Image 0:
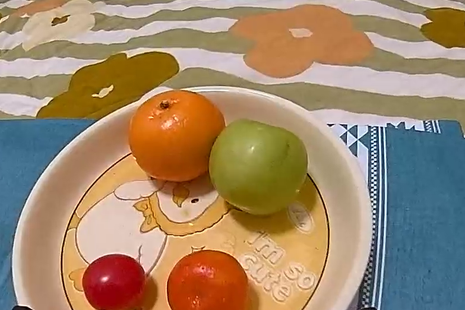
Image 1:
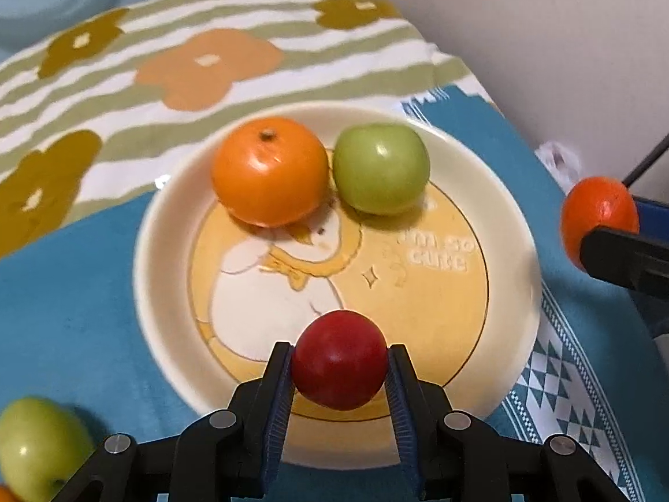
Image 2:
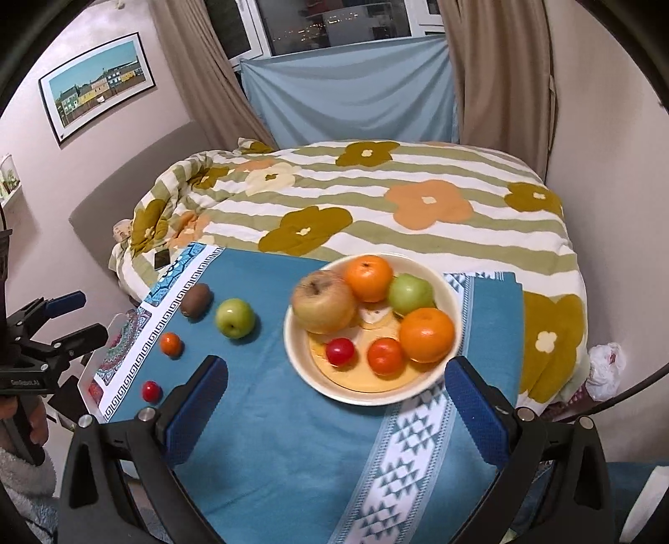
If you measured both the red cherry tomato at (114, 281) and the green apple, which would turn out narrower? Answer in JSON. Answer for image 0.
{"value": "red cherry tomato"}

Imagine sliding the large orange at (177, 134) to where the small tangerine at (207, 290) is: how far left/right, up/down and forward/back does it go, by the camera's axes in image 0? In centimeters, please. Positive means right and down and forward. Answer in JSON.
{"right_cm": 1.5, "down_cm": 7.8, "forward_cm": -4.6}

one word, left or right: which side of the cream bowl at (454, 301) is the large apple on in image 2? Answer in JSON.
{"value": "left"}

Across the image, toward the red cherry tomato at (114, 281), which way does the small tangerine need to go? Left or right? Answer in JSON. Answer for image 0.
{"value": "left"}

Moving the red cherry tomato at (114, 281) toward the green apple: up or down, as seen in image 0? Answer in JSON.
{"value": "up"}

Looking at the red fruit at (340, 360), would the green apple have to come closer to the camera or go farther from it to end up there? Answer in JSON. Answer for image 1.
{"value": "closer"}

